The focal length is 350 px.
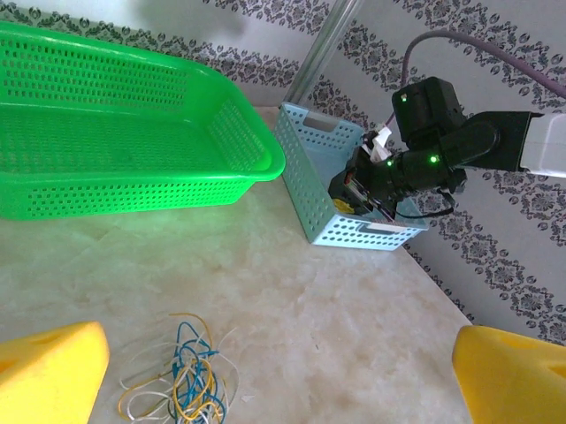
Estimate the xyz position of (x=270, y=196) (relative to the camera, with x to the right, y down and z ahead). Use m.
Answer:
(-0.012, -0.031, 0.581)

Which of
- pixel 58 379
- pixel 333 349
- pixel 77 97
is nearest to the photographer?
pixel 58 379

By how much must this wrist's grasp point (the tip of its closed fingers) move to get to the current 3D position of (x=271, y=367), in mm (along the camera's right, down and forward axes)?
(-7, 132, 282)

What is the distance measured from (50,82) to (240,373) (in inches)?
17.33

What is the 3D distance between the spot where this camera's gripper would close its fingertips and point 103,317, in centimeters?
29.8

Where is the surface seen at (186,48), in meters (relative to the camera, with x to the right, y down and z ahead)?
(-0.162, -0.297, 0.615)

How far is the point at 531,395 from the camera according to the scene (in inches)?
2.66

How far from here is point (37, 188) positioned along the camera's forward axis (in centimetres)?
29.2

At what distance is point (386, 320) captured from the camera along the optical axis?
0.51 m

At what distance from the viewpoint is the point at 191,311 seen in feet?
1.24

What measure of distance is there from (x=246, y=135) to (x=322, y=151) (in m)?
0.28

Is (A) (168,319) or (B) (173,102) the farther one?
(B) (173,102)

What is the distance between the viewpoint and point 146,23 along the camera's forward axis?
1.780 feet

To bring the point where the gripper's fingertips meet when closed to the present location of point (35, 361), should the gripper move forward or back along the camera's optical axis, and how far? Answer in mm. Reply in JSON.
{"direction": "back", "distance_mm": 23}

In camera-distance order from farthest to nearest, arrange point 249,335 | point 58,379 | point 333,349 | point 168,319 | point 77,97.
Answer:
point 77,97, point 333,349, point 249,335, point 168,319, point 58,379

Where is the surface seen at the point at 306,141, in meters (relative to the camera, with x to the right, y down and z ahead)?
(0.061, -0.153, 0.730)

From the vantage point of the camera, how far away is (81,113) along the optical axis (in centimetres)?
49.5

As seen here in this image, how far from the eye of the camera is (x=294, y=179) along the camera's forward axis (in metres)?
0.59

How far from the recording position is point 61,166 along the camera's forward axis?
418mm

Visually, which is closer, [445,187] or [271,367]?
[271,367]

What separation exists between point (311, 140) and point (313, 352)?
1.483 feet

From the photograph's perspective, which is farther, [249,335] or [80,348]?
[249,335]

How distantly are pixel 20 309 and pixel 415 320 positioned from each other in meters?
0.51

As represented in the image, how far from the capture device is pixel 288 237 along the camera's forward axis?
1.752 feet

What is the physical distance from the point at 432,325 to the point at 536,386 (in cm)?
54.2

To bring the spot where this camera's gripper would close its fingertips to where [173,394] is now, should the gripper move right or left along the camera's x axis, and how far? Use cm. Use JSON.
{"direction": "left", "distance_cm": 8.4}

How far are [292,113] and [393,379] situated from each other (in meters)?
0.48
